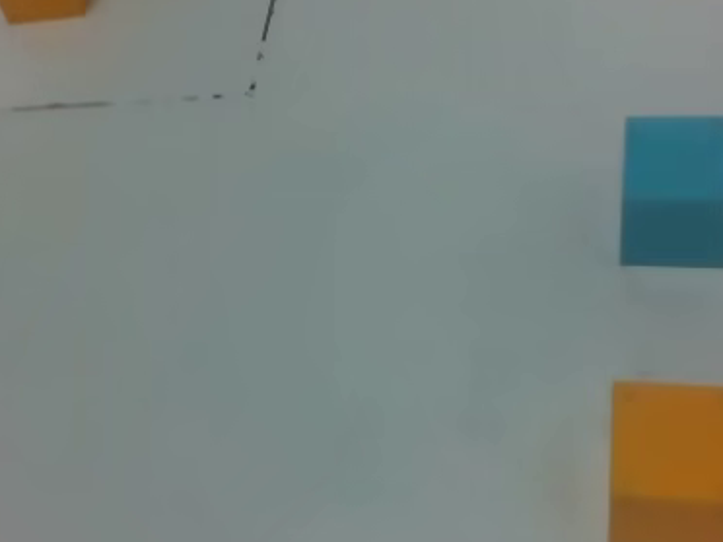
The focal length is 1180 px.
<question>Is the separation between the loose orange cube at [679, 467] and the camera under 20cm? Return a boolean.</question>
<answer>false</answer>
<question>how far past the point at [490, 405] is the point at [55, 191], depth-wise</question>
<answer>9.9cm</answer>
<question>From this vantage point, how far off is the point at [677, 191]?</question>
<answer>41.9cm</answer>
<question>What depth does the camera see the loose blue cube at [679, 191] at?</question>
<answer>41.9cm</answer>
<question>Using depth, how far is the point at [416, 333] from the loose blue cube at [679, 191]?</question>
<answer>10.6cm</answer>
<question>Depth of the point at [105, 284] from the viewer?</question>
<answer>47.8cm</answer>
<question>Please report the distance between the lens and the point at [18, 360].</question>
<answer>45.9cm</answer>
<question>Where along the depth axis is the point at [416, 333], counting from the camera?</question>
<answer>44.1cm</answer>
